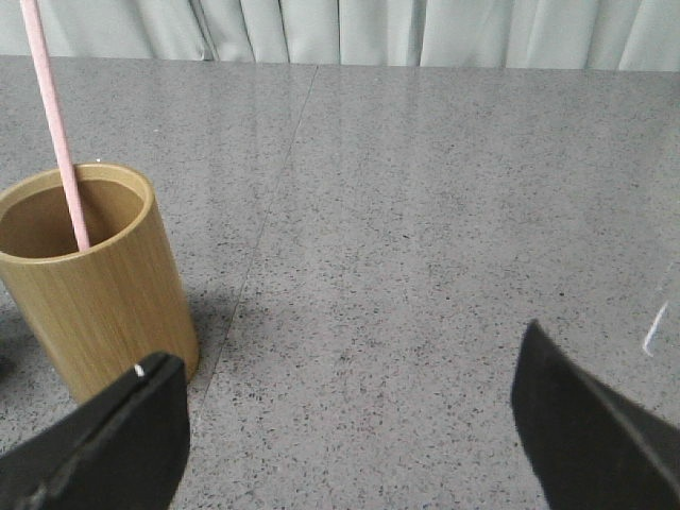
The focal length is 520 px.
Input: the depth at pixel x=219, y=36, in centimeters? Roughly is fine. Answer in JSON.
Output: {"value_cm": 71}
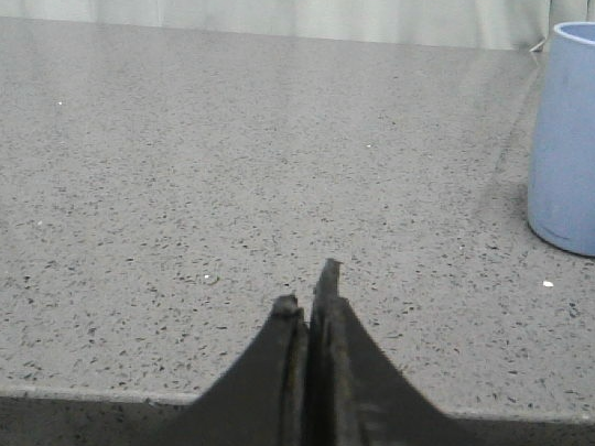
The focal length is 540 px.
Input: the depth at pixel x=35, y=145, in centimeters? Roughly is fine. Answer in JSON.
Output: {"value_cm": 37}
